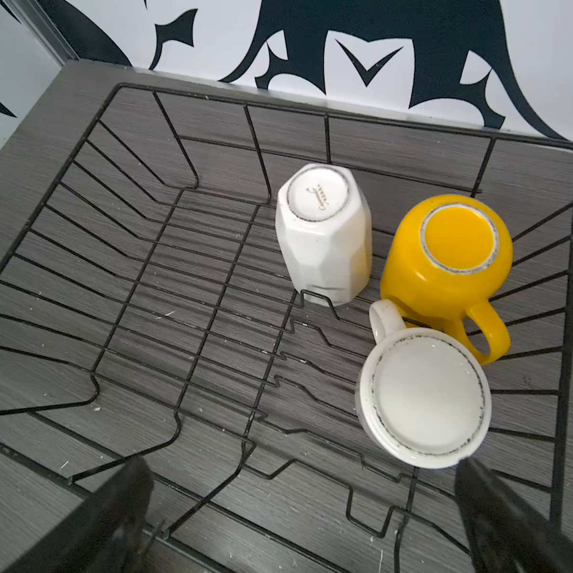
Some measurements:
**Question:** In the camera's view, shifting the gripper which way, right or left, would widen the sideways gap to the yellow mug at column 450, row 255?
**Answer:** left

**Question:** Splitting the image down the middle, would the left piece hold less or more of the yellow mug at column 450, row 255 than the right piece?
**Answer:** less

